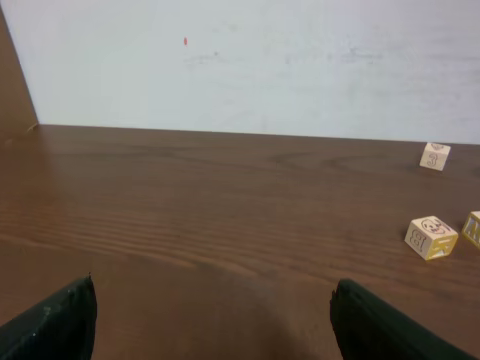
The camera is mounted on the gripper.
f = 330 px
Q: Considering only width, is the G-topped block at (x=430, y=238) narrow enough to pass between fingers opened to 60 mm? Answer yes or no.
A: Yes
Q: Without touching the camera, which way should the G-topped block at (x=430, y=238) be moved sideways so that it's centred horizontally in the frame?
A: left
